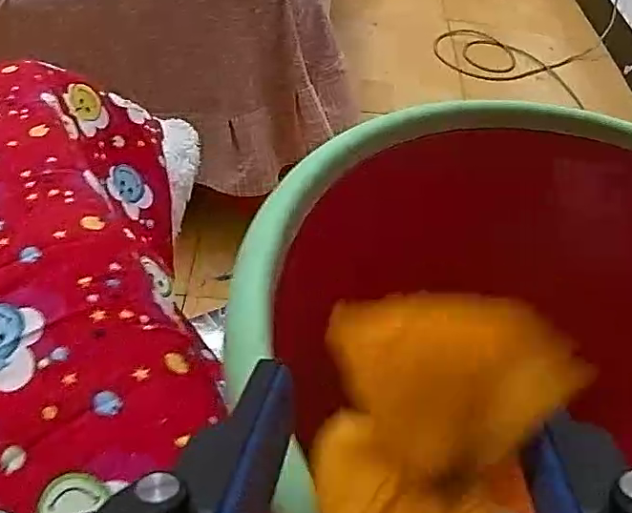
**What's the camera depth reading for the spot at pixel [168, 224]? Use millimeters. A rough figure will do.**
about 380 mm

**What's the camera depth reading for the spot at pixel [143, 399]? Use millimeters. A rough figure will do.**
about 172 mm

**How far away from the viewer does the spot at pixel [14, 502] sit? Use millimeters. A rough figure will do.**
about 147 mm

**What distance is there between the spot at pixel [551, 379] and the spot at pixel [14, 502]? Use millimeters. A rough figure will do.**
about 150 mm

